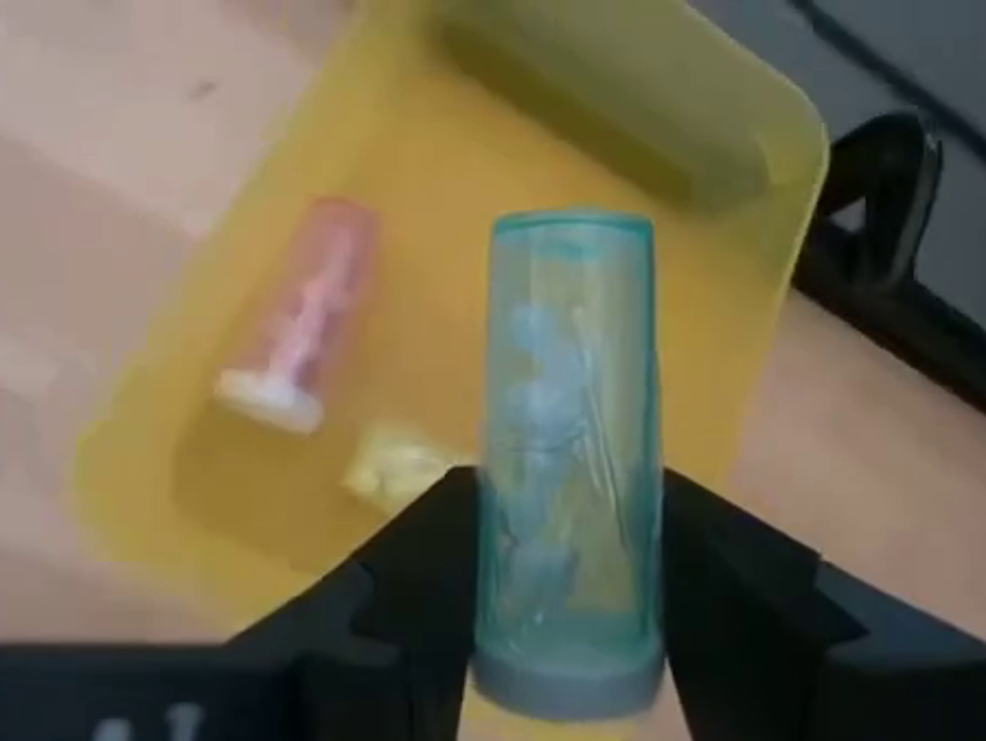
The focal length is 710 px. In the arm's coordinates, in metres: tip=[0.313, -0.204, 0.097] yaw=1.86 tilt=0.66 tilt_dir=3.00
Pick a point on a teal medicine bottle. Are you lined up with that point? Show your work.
Teal medicine bottle: at (568, 375)
Spot straight below the gripper: (562, 514)
Gap right in the picture ≈ -0.009 m
Gap up in the picture ≈ 0.015 m
Picture right, in the arm's axes = (cos(yaw), sin(yaw)) = (cos(1.86), sin(1.86)) = (-0.285, 0.958)
Picture up, in the arm's axes = (-sin(yaw), cos(yaw)) = (-0.958, -0.285)
Move = gap right * picture right + gap up * picture up = -0.009 * (-0.285, 0.958) + 0.015 * (-0.958, -0.285) = (-0.012, -0.013) m
Goal = tip + move = (0.313, -0.204) + (-0.012, -0.013) = (0.301, -0.217) m
Distance to move = sqrt((-0.012)^2 + (-0.013)^2) = 0.018 m
Lined up (within 0.02 m)? 0.018 < 0.02, so yes
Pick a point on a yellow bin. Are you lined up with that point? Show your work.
Yellow bin: at (452, 242)
Spot straight below the gripper: (562, 514)
Gap right in the picture ≈ 0.006 m, after correcting for the viewing angle (in raw pixels, the point is left of the landing spot)
Gap up in the picture ≈ 0.092 m
Picture right, in the arm's axes = (cos(yaw), sin(yaw)) = (cos(1.86), sin(1.86)) = (-0.285, 0.958)
Picture up, in the arm's axes = (-sin(yaw), cos(yaw)) = (-0.958, -0.285)
Move = gap right * picture right + gap up * picture up = 0.006 * (-0.285, 0.958) + 0.092 * (-0.958, -0.285) = (-0.090, -0.020) m
Goal = tip + move = (0.313, -0.204) + (-0.090, -0.020) = (0.223, -0.224) m
Distance to move = sqrt((-0.090)^2 + (-0.020)^2) = 0.092 m
Lined up (within 0.02 m)? 0.092 >= 0.02, so no
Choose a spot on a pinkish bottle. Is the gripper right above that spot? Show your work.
Pinkish bottle: at (301, 318)
Spot straight below the gripper: (562, 514)
Gap right in the picture ≈ -0.039 m
Gap up in the picture ≈ 0.055 m
Picture right, in the arm's axes = (cos(yaw), sin(yaw)) = (cos(1.86), sin(1.86)) = (-0.285, 0.958)
Picture up, in the arm's axes = (-sin(yaw), cos(yaw)) = (-0.958, -0.285)
Move = gap right * picture right + gap up * picture up = -0.039 * (-0.285, 0.958) + 0.055 * (-0.958, -0.285) = (-0.042, -0.053) m
Goal = tip + move = (0.313, -0.204) + (-0.042, -0.053) = (0.271, -0.257) m
Distance to move = sqrt((-0.042)^2 + (-0.053)^2) = 0.068 m
Lined up (within 0.02 m)? 0.068 >= 0.02, so no
